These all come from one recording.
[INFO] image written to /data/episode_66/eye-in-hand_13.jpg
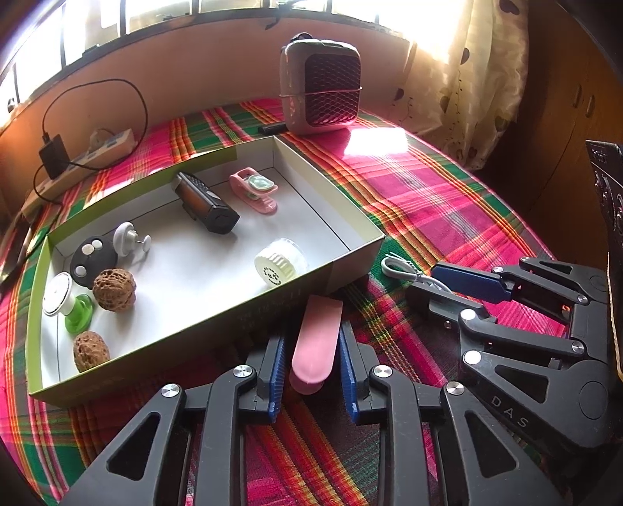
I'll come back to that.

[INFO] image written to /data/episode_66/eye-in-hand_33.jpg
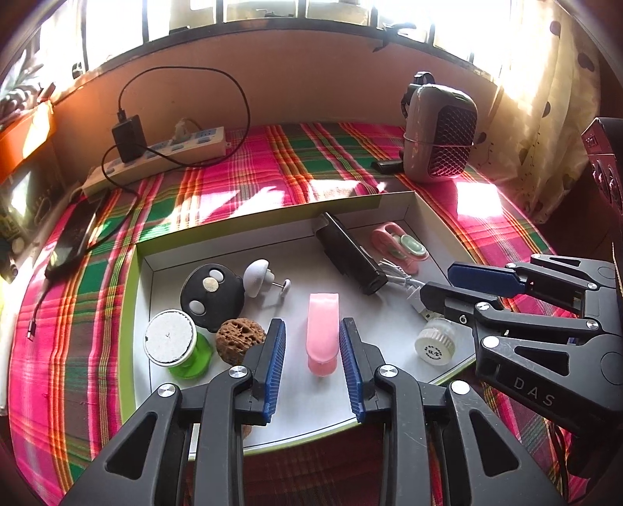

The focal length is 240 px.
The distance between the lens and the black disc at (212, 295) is 138 millimetres.
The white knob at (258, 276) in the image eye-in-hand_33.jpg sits 147 millimetres from the camera.
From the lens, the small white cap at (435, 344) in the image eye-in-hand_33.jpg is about 119 millimetres away.
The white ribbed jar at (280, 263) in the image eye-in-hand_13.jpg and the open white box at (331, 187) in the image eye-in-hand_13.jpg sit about 67 millimetres from each other.
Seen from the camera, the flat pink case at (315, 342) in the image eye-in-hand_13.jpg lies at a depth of 100 millimetres.
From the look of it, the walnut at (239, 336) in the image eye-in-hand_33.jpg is 117 millimetres from the camera.
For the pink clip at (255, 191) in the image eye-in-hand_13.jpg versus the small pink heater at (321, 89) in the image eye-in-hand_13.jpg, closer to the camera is the pink clip.
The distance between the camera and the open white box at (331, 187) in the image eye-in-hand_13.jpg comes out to 156 millimetres.
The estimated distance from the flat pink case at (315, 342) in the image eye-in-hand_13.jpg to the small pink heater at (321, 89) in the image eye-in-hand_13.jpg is 272 millimetres.
